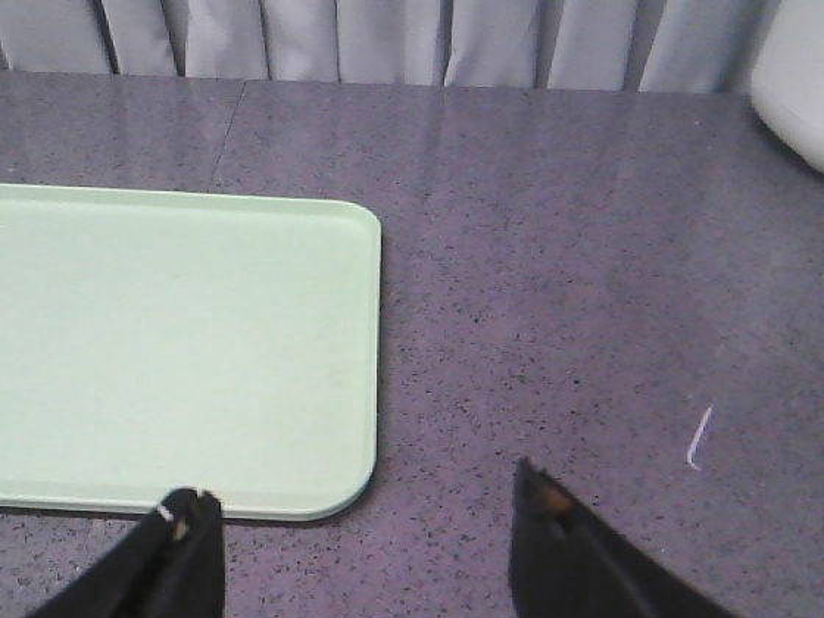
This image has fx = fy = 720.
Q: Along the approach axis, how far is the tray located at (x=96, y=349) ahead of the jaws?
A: 0.270m
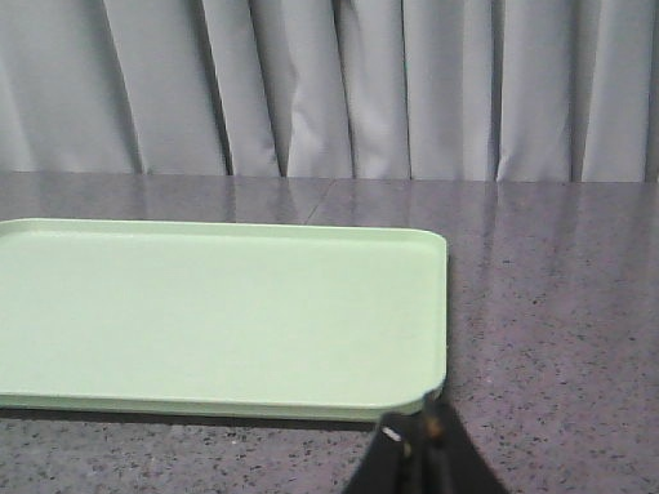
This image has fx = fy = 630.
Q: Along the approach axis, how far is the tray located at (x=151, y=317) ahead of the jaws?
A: 0.252m
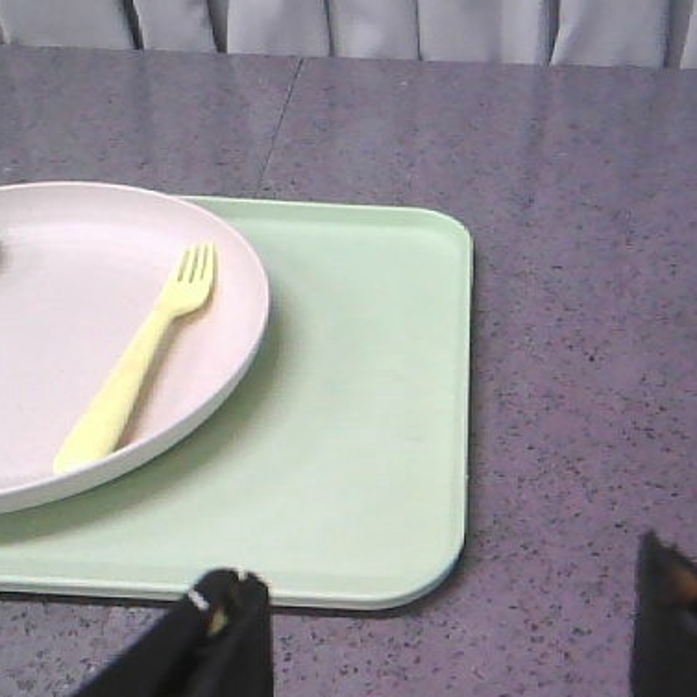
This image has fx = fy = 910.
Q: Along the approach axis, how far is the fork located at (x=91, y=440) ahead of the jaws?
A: 0.232m
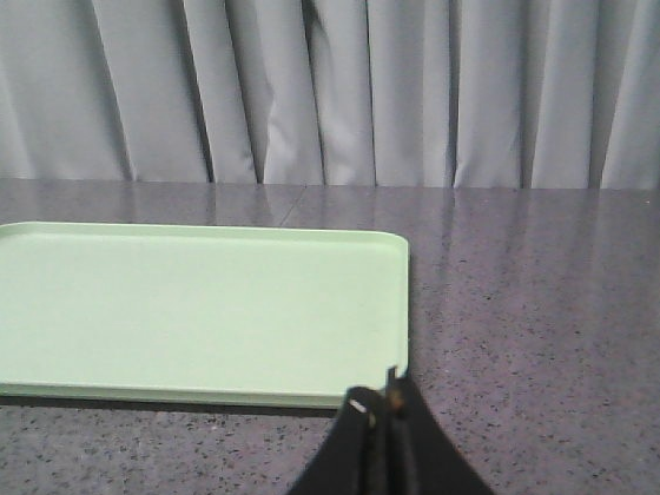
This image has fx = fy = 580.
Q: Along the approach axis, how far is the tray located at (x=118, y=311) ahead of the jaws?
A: 0.251m
